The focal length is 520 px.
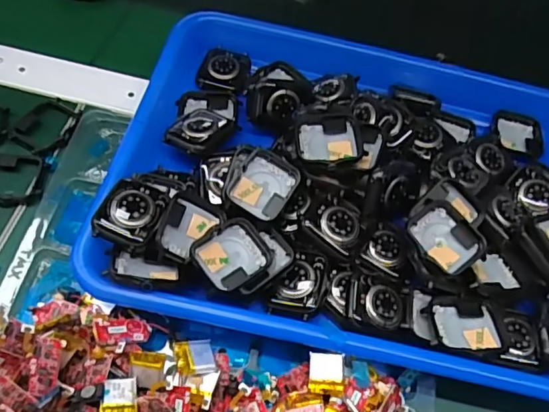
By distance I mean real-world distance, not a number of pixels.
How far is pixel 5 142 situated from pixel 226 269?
7.90 inches

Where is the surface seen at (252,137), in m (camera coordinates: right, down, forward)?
(-0.015, -0.049, 0.374)

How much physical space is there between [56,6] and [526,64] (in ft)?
5.486

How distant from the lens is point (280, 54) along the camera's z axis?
16.98 inches

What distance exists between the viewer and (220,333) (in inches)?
12.35

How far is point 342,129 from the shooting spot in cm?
34.3

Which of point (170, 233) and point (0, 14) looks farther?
point (0, 14)

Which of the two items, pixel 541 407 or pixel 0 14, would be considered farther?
pixel 0 14

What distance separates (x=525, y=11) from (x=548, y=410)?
1.992 metres

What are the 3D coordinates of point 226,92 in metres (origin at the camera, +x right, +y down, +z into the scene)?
(-0.035, -0.084, 0.388)

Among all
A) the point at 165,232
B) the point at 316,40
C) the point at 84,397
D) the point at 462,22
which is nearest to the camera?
the point at 84,397

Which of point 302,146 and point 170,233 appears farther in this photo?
point 302,146

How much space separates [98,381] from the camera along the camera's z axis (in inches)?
10.31

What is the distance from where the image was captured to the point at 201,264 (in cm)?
29.3

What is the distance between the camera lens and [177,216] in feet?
1.018

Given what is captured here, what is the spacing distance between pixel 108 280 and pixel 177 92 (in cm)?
15.7

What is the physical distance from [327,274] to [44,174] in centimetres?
20.6

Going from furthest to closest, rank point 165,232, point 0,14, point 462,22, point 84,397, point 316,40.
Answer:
point 462,22, point 0,14, point 316,40, point 165,232, point 84,397

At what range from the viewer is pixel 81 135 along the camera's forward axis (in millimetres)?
373

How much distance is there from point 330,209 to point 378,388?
106 millimetres

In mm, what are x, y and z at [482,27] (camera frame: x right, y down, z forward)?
(808, -694, 2036)

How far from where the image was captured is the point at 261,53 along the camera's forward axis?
427mm

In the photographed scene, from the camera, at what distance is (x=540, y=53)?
1969 millimetres
